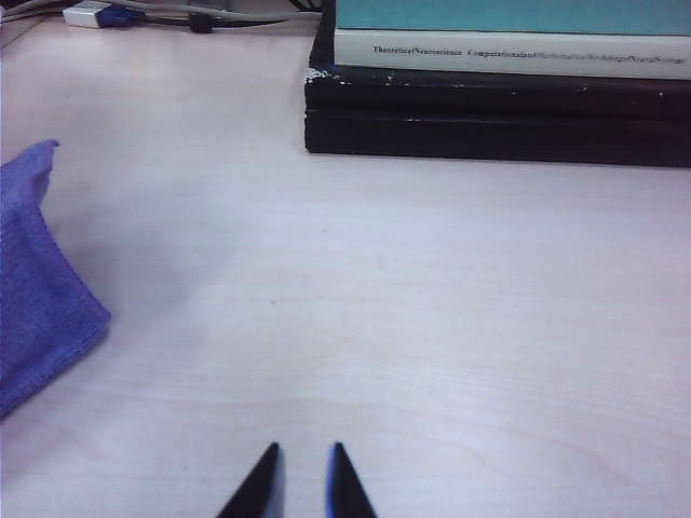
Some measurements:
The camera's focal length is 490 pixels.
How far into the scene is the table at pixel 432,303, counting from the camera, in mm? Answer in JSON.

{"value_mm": 248}

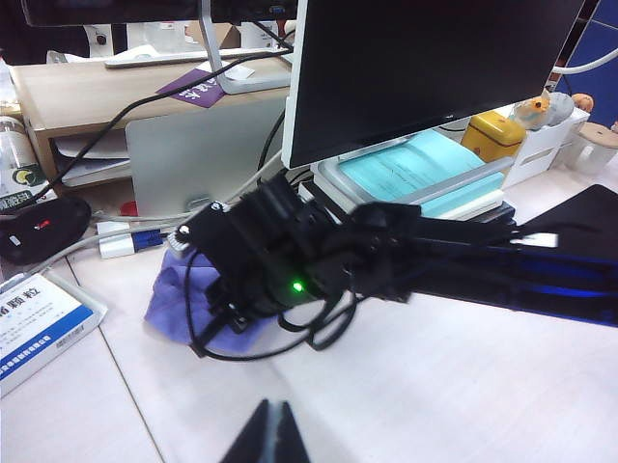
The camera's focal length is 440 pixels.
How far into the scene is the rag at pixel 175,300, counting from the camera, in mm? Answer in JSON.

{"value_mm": 489}

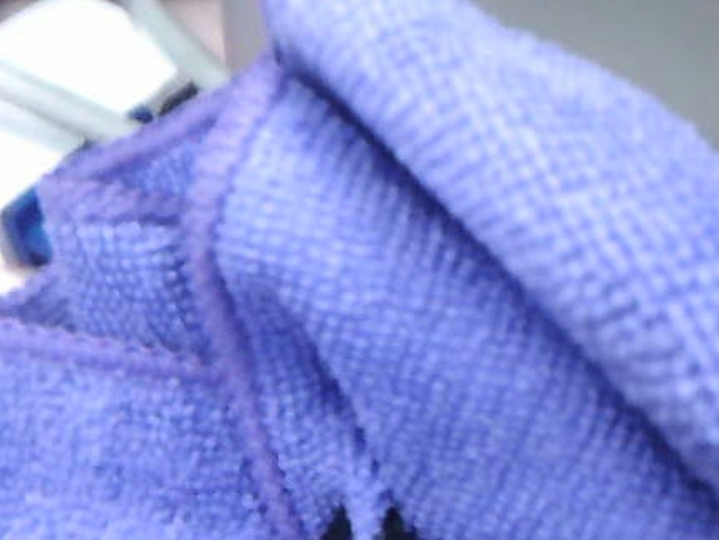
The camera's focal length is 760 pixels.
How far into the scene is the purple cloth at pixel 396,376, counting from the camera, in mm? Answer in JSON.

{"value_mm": 84}

